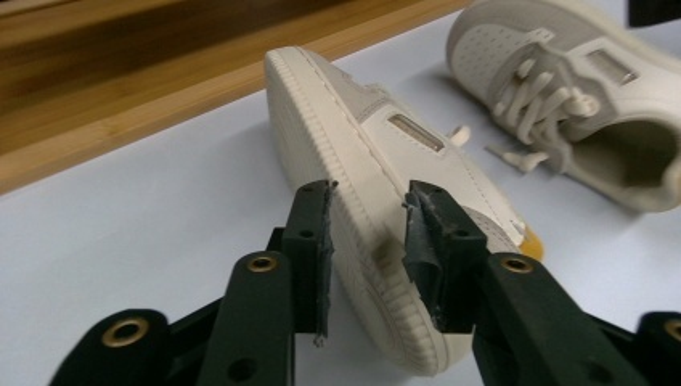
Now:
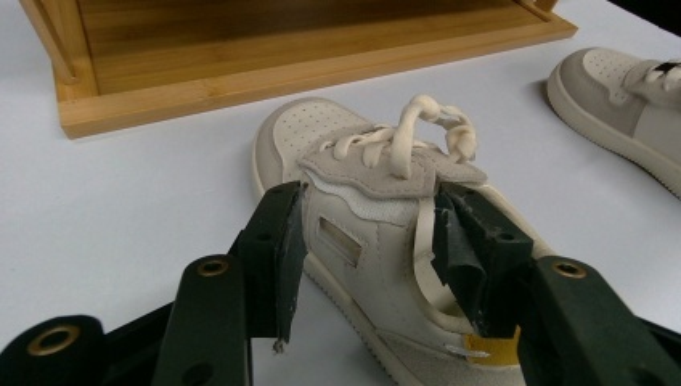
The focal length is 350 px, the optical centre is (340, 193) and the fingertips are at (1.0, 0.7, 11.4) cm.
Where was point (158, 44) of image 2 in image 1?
[59, 91]
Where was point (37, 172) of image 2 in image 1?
out of view
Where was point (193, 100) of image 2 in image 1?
[91, 143]
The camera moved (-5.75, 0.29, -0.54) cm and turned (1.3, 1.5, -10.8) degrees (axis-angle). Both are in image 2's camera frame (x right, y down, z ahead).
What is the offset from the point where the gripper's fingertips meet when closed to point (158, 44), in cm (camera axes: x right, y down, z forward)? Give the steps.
Same point in image 1: (59, 91)
Lens distortion: small
Corrected for the turn = (59, 91) rotated by (-1.3, -1.5, 10.8) degrees = (70, 45)
Parallax in x = 70 - 158 = -88 px
Pixels from centre = 70 - 340 = -270 px
Depth = (focal length * move right - pixels from centre * move ahead) / parallax = (350 * (-5.75) - (-270) * (-0.54)) / (-88) = (-2012.5 - 145.8) / (-88) = -2158.3 / (-88) = 24.5 cm
Right of the camera: about -12.9 cm
Down from the camera: about -10.5 cm
Offset = (right, down, depth) - fingertips = (-12.9, -10.5, 24.5) - (1.0, 0.7, 11.4) = (-13.9, -11.2, 13.1) cm
Would the fingertips close on that exact spot? no
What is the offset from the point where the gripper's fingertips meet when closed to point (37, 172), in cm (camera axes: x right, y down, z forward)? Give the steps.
Same point in image 1: out of view, so can't triangulate
Depth by eye: about 17.1 cm
Right of the camera: about -15.0 cm
Down from the camera: about -1.0 cm
Offset = (right, down, depth) - fingertips = (-15.0, -1.0, 17.1) - (1.0, 0.7, 11.4) = (-16.0, -1.7, 5.7) cm
Would the fingertips close on that exact spot? no
